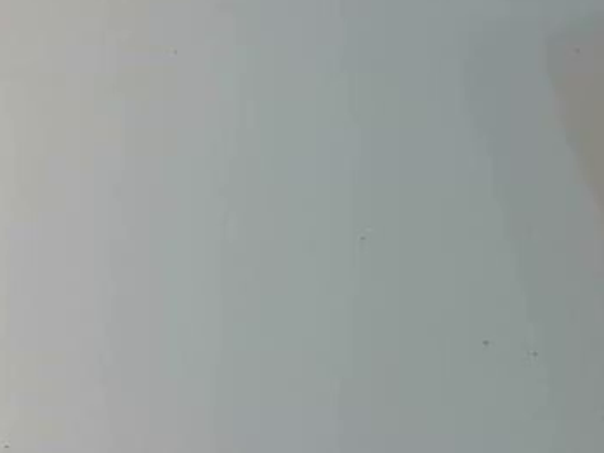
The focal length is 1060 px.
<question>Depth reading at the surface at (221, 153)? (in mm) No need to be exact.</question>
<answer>593 mm</answer>
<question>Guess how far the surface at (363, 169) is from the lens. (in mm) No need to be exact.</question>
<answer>583 mm</answer>
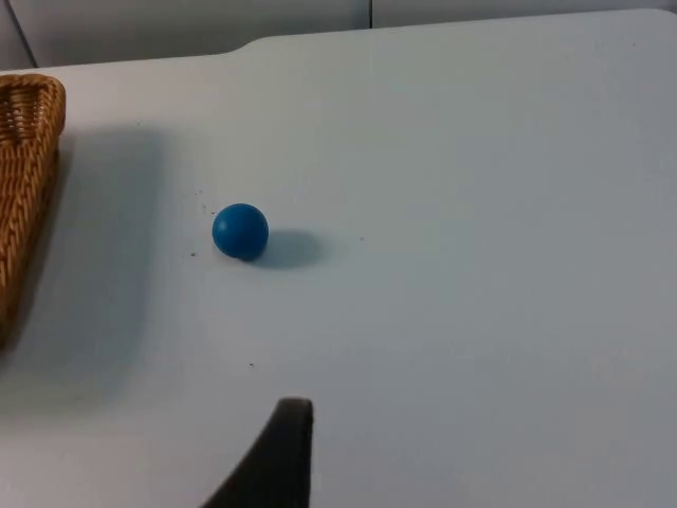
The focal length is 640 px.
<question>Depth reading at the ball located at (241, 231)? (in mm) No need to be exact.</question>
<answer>457 mm</answer>
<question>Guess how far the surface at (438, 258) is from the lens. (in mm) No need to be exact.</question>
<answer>486 mm</answer>
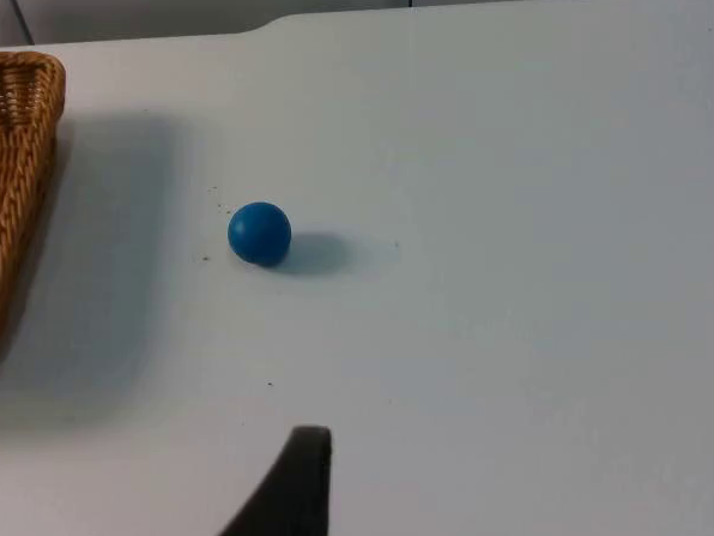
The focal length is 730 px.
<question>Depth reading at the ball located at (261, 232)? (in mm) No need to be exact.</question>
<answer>458 mm</answer>
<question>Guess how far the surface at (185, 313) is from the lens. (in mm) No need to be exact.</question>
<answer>468 mm</answer>
